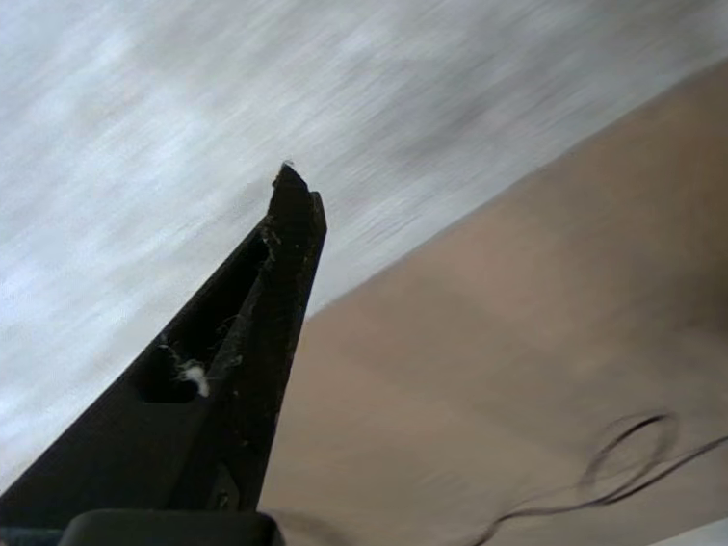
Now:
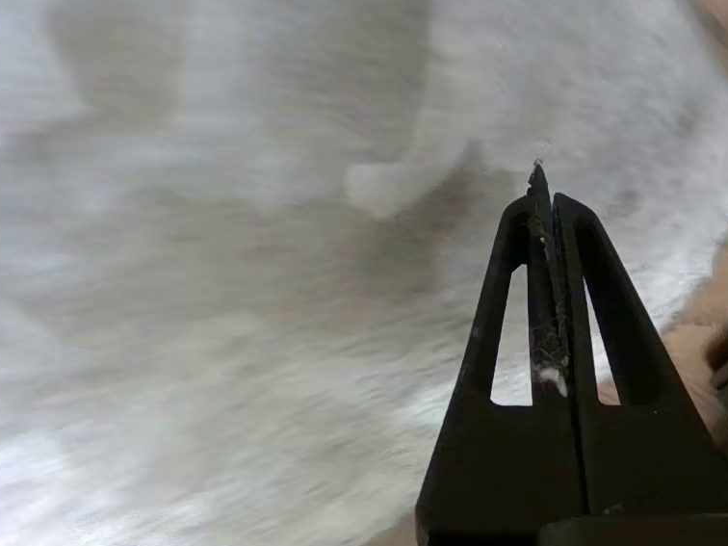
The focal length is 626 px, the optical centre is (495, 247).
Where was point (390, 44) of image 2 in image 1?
out of view
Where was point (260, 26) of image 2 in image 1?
out of view
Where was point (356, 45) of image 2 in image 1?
out of view
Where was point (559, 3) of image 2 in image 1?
out of view
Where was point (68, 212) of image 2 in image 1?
out of view
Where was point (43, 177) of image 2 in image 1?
out of view
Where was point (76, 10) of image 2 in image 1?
out of view
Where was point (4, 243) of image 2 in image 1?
out of view
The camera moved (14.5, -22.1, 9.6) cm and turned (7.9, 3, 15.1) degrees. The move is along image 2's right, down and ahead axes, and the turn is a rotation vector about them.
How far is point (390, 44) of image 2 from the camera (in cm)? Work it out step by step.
In image 1: out of view, so can't triangulate
Estimated depth ≈ 15.4 cm
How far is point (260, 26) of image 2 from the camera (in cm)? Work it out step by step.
In image 1: out of view, so can't triangulate
Estimated depth ≈ 14.0 cm
